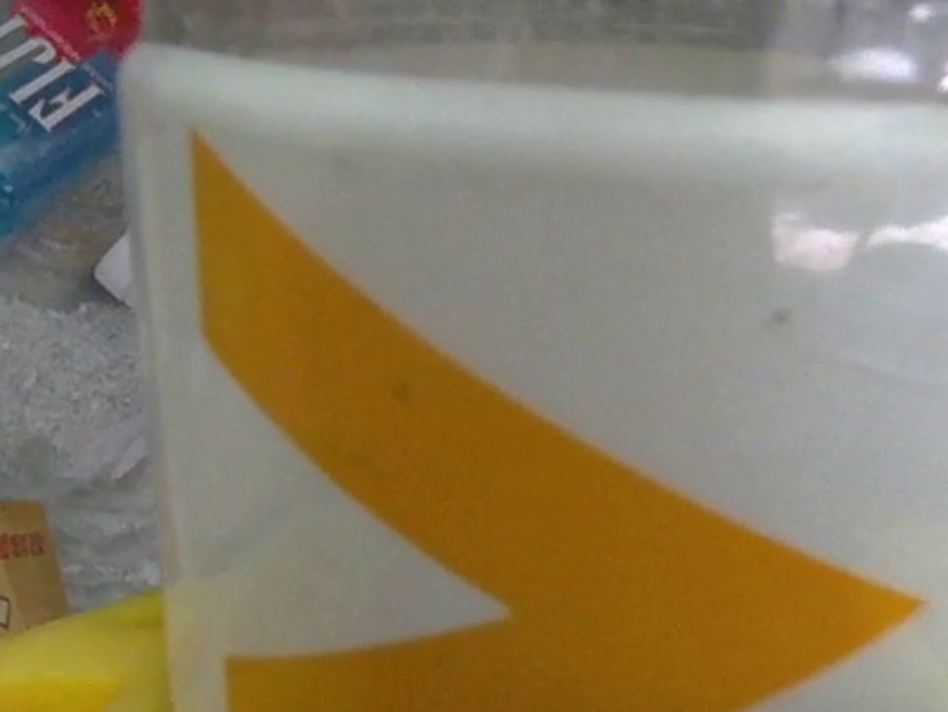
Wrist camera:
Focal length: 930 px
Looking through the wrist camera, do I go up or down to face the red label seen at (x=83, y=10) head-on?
up
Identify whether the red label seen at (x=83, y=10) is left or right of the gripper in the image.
left
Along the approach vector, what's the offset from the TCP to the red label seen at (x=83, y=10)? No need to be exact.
220 millimeters
